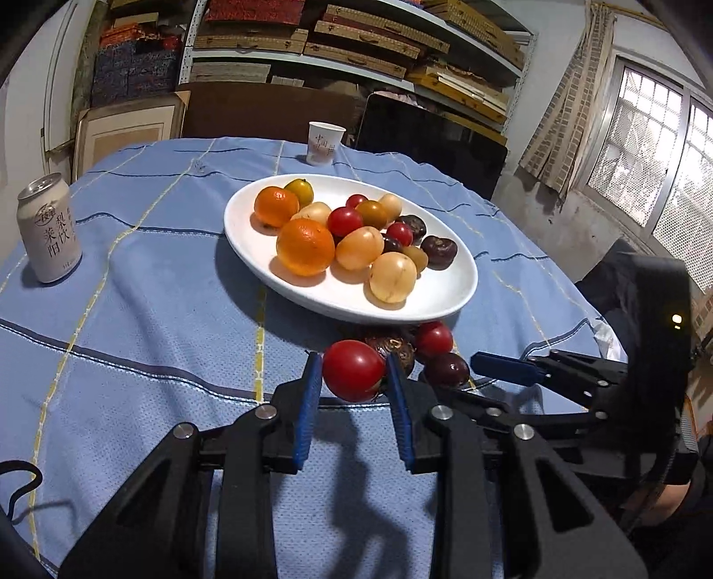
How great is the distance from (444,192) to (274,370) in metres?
0.55

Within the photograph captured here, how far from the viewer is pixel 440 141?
1.28m

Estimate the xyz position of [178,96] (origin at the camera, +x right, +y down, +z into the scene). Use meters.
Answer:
(-0.783, -0.890, 0.804)

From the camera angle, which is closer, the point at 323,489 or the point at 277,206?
the point at 323,489

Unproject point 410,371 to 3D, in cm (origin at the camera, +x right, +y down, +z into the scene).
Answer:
(3.8, 5.1, 17.2)

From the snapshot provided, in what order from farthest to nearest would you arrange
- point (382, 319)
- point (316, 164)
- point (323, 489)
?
point (316, 164) > point (382, 319) > point (323, 489)

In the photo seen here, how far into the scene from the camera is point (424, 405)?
0.08 m

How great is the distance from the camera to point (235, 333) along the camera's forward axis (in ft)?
0.57

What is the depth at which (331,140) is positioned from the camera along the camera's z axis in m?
0.45

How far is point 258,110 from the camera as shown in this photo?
3.332 feet

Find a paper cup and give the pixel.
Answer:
[325,144]

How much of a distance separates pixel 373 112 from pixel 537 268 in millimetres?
1115

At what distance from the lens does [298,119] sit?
1101mm

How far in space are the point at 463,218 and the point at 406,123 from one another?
1.03 meters

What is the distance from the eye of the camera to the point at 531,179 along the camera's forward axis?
52.66 inches

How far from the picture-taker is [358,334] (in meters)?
0.20

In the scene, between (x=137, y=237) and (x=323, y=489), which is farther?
(x=137, y=237)

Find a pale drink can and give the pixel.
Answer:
(49, 230)

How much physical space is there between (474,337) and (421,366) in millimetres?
74

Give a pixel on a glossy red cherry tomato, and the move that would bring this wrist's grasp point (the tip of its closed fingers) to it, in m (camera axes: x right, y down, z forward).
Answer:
[353,371], offset (0.001, -0.002, -0.018)
